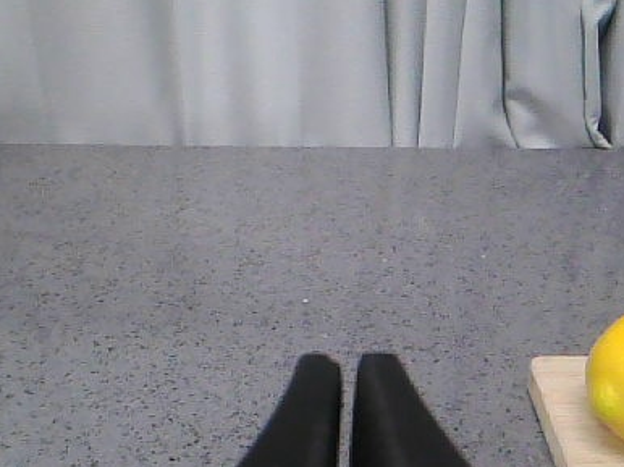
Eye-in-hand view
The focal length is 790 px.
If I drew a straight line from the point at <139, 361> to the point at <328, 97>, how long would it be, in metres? 0.34 m or so.
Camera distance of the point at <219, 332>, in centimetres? Approximately 50 cm.
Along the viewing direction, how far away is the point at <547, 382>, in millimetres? Its depth is about 427 mm.
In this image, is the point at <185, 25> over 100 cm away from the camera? Nope
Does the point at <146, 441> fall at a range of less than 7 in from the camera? Nope
